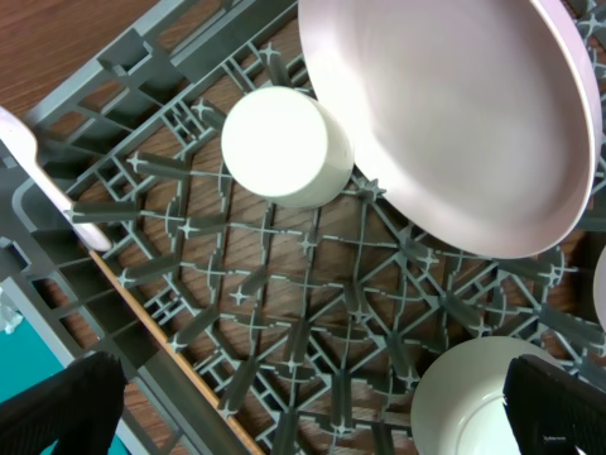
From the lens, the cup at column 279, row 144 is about 210 millimetres away.
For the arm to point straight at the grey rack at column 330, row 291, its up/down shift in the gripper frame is 120 millimetres down.
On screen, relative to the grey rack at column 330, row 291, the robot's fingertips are lower.
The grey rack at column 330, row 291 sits 248 millimetres from the gripper's fingertips.
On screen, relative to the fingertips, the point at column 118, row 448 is lower.
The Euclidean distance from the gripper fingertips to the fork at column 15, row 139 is 247 millimetres.
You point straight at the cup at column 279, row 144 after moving 18 millimetres to the left and 21 millimetres up.
